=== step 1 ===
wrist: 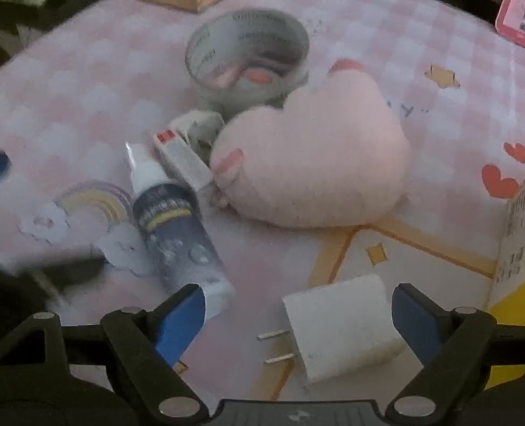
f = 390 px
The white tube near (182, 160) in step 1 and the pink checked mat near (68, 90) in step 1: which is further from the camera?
The pink checked mat
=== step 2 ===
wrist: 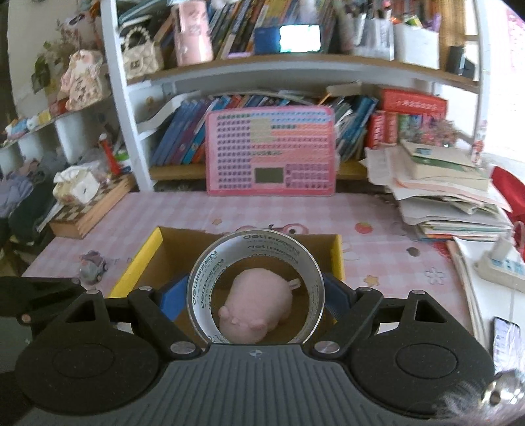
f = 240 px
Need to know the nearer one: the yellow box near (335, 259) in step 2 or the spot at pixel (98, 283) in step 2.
The yellow box near (335, 259) in step 2
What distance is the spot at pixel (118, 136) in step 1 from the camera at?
Roughly 0.277m
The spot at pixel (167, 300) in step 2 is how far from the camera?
Roughly 0.105m
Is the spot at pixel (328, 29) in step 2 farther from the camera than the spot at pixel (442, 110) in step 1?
Yes
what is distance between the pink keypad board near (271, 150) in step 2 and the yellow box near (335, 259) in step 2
Roughly 0.381m
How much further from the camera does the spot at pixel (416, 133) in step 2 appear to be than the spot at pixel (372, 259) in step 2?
Roughly 0.135m
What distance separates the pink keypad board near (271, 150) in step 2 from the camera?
Roughly 0.573m
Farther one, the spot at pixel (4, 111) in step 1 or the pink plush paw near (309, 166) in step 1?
The spot at pixel (4, 111) in step 1
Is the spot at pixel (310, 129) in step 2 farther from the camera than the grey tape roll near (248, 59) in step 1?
Yes
